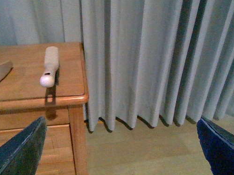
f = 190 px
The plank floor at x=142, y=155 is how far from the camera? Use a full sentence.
As far as I can tell, the plank floor at x=142, y=155 is 0.893 meters from the camera.
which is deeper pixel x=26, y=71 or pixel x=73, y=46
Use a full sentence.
Comparing pixel x=73, y=46 and pixel x=26, y=71, the more distant object is pixel x=73, y=46.
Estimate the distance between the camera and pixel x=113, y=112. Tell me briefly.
Measured from the camera, pixel x=113, y=112 is 0.929 meters away.
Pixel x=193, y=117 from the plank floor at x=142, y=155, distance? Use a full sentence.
A string stretched from pixel x=193, y=117 to the plank floor at x=142, y=155 would measure 0.443 meters.
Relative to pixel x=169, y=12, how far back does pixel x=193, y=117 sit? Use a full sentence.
Subtracting the depth of pixel x=169, y=12 from that of pixel x=193, y=117 gives 0.371 meters.
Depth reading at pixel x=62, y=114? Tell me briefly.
The camera is separated from pixel x=62, y=114 by 0.489 meters.
